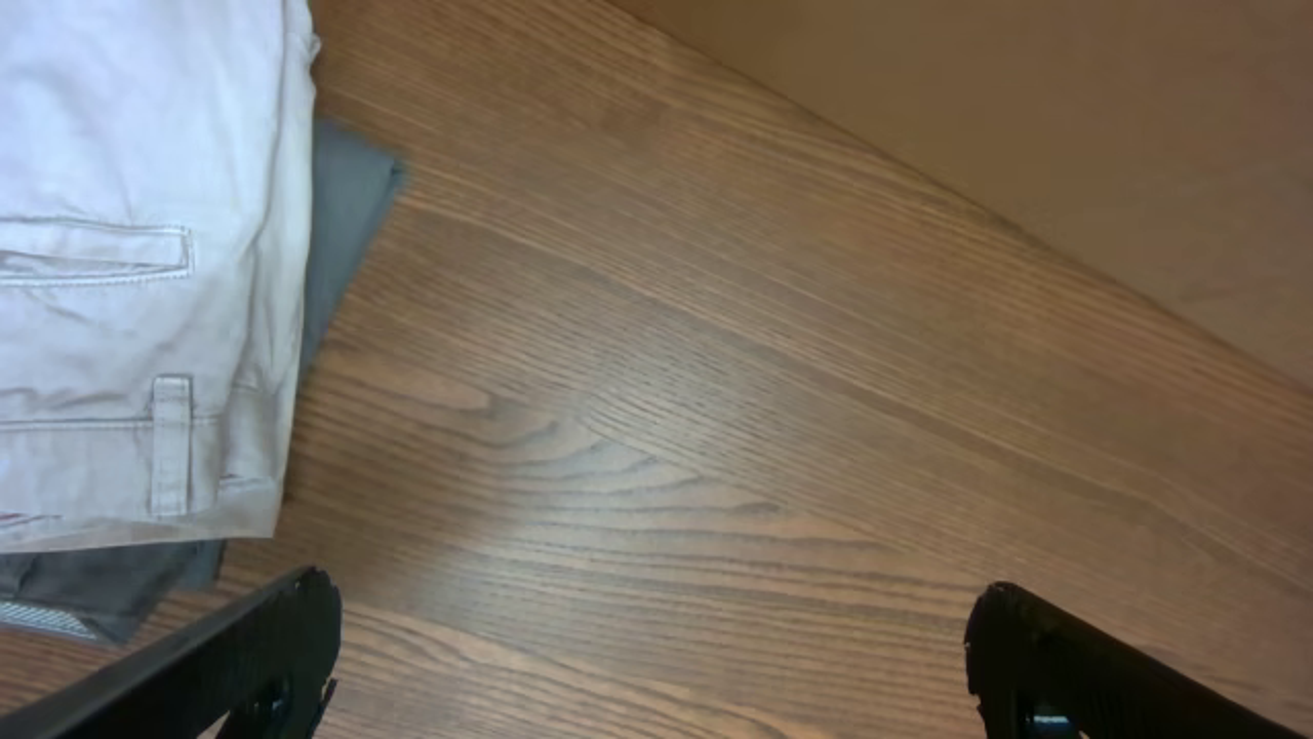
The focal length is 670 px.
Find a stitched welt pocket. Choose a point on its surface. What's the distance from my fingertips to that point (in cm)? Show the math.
Where the fingertips would meet: pixel (651, 607), depth ≈ 9.5 cm
Stitched welt pocket: pixel (62, 253), depth ≈ 25.7 cm
Ahead = object depth − fingertip depth = 25.7 − 9.5 = 16.2 cm
Right of the fingertips ≈ -23.2 cm
Down from the fingertips ≈ -8.0 cm
Distance = √(ahead² + right² + down²) = √(16.2² + (-23.2)² + (-8.0)²) = 29.4 cm
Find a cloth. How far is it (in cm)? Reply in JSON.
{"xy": [156, 91], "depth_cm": 26.9}
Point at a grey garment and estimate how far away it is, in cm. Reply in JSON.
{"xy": [85, 594], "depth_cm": 27.7}
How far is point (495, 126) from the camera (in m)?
0.385
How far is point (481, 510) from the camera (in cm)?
36.1
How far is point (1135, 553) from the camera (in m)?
0.500
